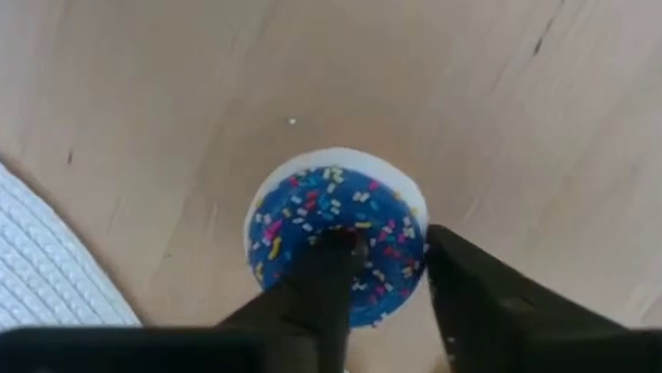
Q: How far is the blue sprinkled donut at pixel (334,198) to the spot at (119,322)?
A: Around 3.3 inches
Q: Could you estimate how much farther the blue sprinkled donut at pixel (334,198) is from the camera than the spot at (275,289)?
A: Around 0.9 inches
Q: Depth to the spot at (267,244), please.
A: Around 3.8 inches
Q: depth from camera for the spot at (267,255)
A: Around 3.8 inches
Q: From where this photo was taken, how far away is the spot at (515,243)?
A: Around 4.5 inches
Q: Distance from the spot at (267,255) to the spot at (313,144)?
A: Around 1.3 inches
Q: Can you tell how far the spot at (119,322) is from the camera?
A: Around 4.9 inches
